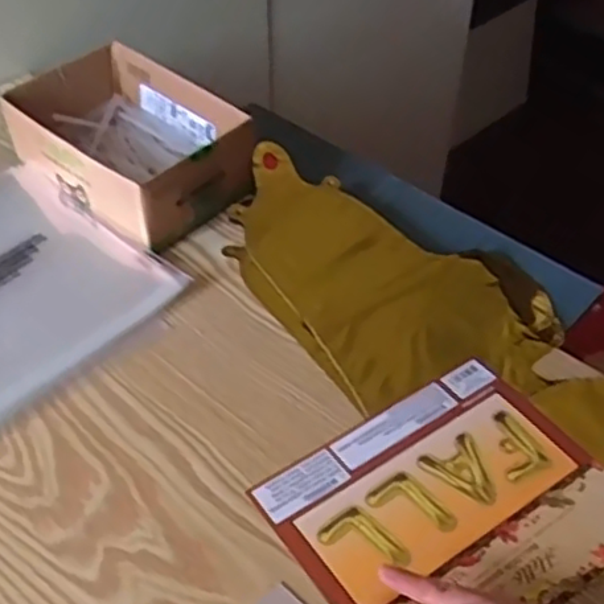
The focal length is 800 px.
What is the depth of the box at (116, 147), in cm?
67.2
